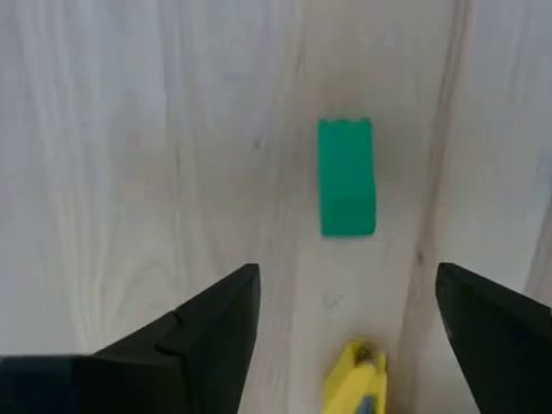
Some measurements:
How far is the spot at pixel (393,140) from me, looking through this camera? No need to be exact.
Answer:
Roughly 13 cm from the viewpoint.
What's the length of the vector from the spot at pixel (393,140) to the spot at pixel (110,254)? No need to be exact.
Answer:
12 cm or so.
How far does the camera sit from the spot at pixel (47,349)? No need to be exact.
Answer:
Its depth is about 18 cm.
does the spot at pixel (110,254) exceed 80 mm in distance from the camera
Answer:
Yes
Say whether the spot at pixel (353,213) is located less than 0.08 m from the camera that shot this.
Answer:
No
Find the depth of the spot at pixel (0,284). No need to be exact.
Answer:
Its depth is about 17 cm.
